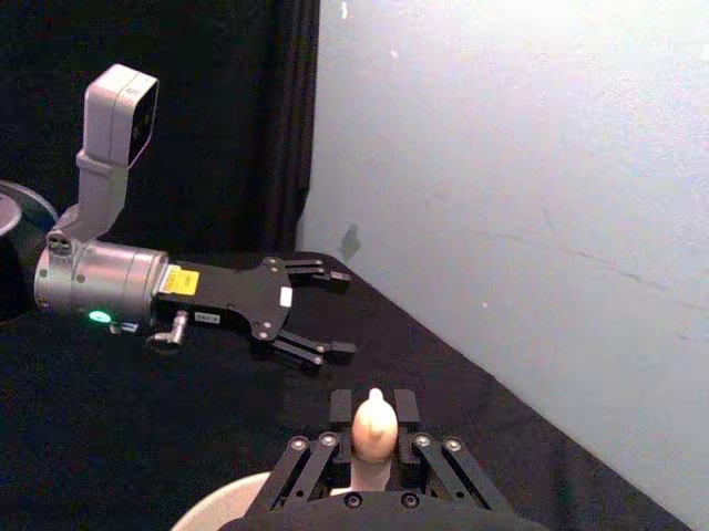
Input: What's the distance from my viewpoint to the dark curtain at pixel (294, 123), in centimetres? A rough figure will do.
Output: 90
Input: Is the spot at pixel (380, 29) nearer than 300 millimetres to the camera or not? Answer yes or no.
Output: No
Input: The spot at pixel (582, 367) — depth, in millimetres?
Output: 431
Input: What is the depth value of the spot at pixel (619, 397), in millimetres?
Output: 400
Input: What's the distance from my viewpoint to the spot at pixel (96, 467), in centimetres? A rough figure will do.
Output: 32
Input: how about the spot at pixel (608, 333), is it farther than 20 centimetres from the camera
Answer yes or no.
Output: Yes
